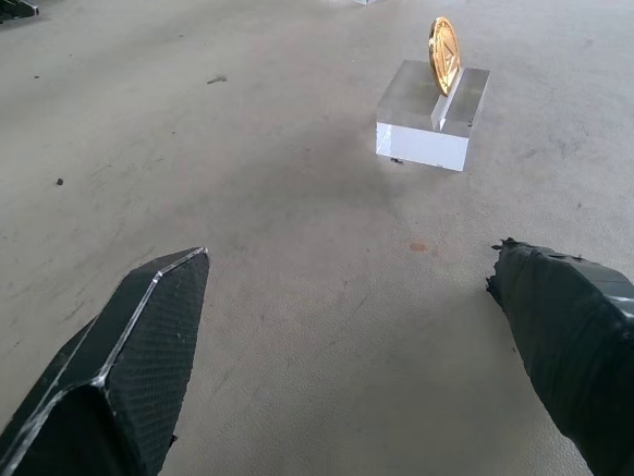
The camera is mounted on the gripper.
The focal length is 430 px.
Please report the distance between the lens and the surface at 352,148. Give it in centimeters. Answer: approximately 14.8 centimeters
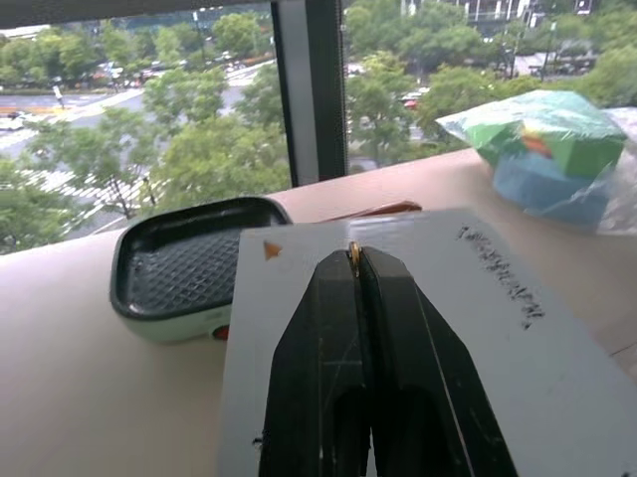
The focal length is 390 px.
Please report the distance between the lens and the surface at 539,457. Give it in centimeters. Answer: approximately 10.1 centimeters
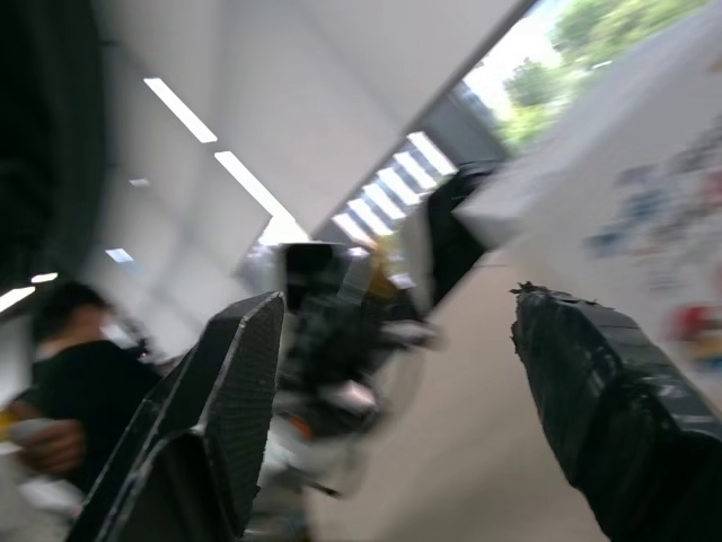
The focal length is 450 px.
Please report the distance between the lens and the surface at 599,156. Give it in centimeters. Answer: approximately 20.7 centimeters
